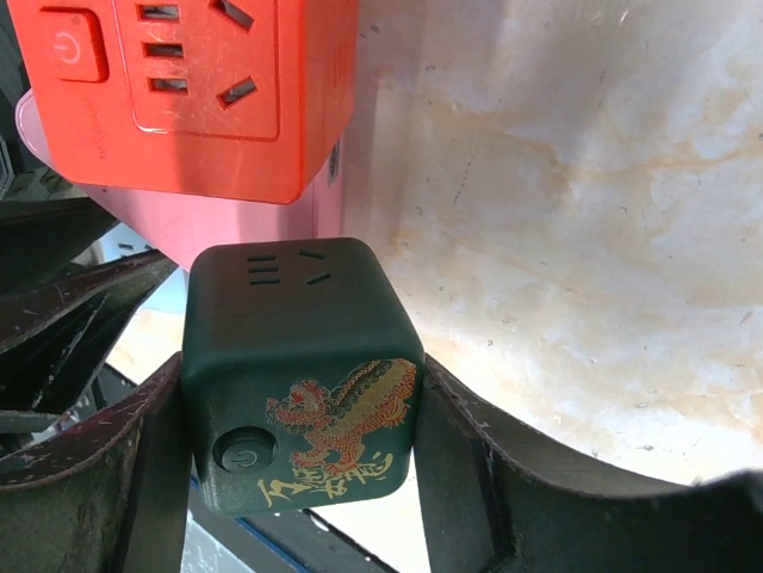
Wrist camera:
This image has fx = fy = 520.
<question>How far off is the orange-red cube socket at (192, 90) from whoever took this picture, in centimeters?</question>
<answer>11.1 cm</answer>
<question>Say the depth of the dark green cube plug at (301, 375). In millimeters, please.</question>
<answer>113 mm</answer>
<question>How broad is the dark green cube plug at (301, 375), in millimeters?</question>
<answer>53 mm</answer>
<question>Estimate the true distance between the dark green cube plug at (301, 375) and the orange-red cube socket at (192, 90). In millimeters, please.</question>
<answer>66 mm</answer>
